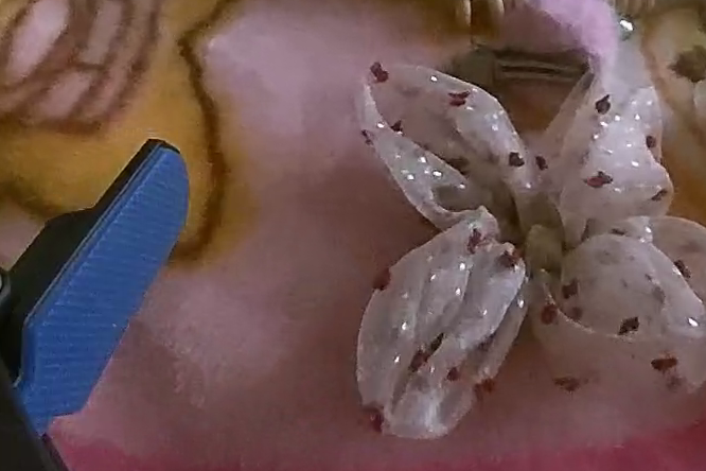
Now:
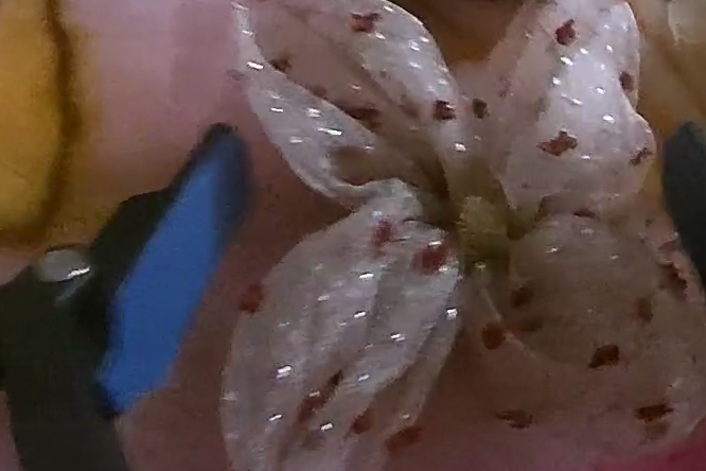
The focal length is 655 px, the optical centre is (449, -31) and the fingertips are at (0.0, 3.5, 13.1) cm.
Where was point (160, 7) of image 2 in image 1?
[290, 82]
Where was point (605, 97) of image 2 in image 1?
[632, 149]
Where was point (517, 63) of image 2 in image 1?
[569, 128]
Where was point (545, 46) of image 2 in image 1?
[589, 115]
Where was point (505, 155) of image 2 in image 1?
[559, 191]
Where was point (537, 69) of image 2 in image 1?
[583, 131]
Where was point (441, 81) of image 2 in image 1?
[513, 139]
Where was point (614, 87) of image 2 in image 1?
[640, 143]
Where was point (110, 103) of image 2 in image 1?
[255, 154]
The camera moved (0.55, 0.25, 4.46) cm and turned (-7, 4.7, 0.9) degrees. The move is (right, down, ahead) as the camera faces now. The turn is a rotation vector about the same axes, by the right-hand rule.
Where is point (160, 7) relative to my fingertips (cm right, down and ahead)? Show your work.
In image 1: (290, 82)
Lens distortion: too large to triangulate
Depth by eye: about 14.8 cm
Right of the camera: about -7.0 cm
Down from the camera: about 0.9 cm
Offset = (right, down, depth) - fingertips = (-7.0, 0.9, 14.8) - (0.0, 3.5, 13.1) = (-7.0, -2.6, 1.7) cm
Would the fingertips close on that exact spot? no
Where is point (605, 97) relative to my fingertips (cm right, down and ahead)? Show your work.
In image 1: (632, 149)
Lens distortion: too large to triangulate
Depth by eye: about 11.5 cm
Right of the camera = (x - centre x) * depth / focal length = (605 - 449) * 11.5 / 655 = 2.7 cm
Down from the camera = (y - centre y) * depth / focal length = (97 - (-31)) * 11.5 / 655 = 2.2 cm
Offset = (right, down, depth) - fingertips = (2.7, 2.2, 11.5) - (0.0, 3.5, 13.1) = (2.7, -1.3, -1.6) cm
Would the fingertips close on that exact spot? maybe
